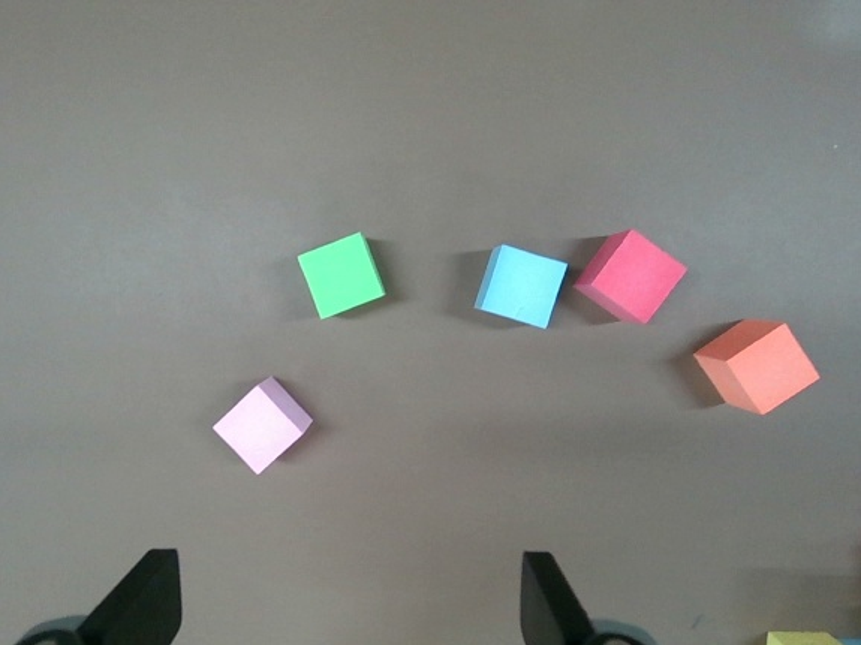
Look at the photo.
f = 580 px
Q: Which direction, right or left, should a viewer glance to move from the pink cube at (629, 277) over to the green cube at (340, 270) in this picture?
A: left
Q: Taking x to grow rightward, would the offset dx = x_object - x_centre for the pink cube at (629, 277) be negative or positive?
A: positive
